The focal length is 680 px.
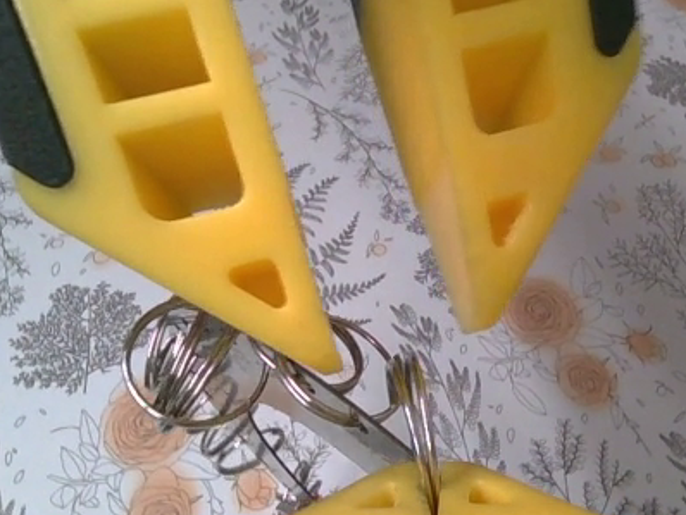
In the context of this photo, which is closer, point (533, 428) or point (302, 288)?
point (302, 288)

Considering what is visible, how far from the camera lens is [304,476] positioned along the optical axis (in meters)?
0.297

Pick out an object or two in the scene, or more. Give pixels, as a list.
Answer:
- flat key blade (362, 424)
- thin double-wire metal ring (421, 414)

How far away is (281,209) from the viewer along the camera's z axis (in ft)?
0.243

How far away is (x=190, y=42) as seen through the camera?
75 mm

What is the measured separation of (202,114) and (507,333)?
11.23 inches

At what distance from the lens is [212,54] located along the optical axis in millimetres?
70

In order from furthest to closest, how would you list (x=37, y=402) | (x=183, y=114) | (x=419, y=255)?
(x=419, y=255), (x=37, y=402), (x=183, y=114)

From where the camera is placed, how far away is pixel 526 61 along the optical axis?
0.254 ft

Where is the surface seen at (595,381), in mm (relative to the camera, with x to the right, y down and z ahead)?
(123, 61, 317)

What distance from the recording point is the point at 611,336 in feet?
1.086

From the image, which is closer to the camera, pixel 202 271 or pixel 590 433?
pixel 202 271

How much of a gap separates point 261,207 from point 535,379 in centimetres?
27.3

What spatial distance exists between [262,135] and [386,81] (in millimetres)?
30

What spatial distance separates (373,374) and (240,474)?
0.241 ft

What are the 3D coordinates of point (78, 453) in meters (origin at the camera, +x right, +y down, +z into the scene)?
(-0.113, 0.085, 0.306)

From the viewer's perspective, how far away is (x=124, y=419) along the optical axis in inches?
12.38

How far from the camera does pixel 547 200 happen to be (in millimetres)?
76
